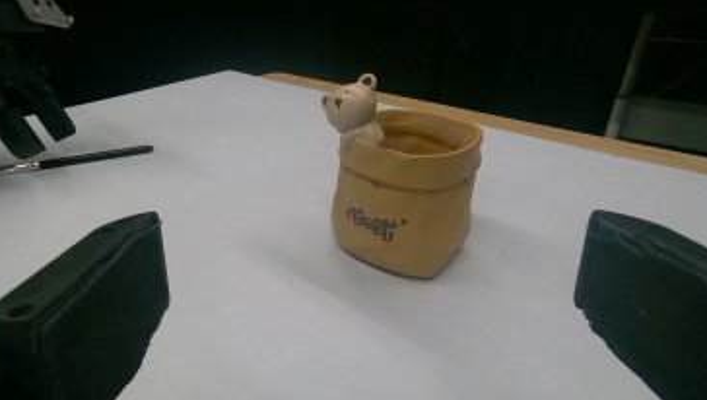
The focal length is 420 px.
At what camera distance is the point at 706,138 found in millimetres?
1431

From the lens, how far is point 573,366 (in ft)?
0.631

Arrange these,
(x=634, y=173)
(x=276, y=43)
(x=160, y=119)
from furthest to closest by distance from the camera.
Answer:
(x=276, y=43) → (x=160, y=119) → (x=634, y=173)

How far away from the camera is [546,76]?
1801mm

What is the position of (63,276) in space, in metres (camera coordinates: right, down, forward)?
(-0.044, 0.012, 0.062)

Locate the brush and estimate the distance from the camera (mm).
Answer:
[65, 160], 388 mm

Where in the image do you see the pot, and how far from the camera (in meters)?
[406,197], 0.218 meters

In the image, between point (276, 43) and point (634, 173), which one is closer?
point (634, 173)

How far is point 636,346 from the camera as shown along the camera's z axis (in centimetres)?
7.7

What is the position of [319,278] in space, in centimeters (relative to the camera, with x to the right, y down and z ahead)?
(-2.0, 4.6, 24.5)

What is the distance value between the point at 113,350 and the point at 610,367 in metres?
0.202

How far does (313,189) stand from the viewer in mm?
341

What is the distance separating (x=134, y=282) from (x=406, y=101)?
1.850 feet

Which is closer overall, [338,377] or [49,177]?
[338,377]

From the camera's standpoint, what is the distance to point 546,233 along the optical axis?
0.284 m

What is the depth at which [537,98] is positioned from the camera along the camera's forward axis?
1861 mm

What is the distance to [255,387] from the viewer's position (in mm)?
182

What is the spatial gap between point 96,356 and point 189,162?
0.356 meters

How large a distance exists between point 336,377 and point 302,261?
88 millimetres
